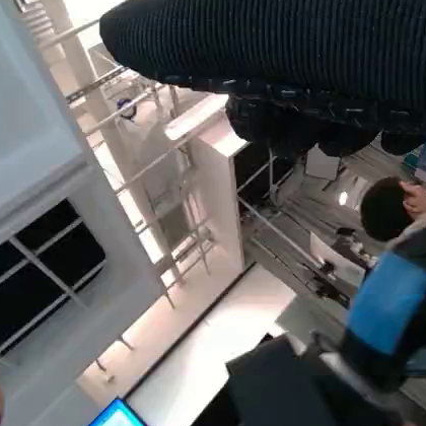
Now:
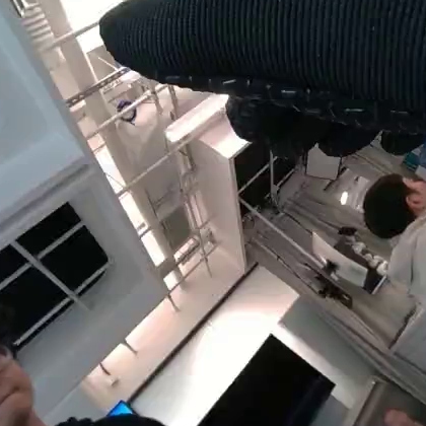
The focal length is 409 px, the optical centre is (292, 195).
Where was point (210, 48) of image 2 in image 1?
on the gripper
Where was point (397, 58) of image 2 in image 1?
on the gripper
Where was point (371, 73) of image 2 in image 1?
on the gripper
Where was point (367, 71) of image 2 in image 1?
on the gripper
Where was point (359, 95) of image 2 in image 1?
on the gripper
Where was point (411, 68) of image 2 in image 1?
on the gripper
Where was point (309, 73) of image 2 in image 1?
on the gripper
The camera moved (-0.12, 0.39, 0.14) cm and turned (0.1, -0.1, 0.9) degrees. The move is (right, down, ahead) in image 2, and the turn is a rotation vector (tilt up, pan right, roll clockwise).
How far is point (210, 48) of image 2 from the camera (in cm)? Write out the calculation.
Same point in image 1: it moves with the camera, so can't triangulate
Estimated depth ≈ 7.7 cm
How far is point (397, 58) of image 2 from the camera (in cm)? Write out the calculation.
Same point in image 1: it moves with the camera, so can't triangulate
Estimated depth ≈ 6.4 cm
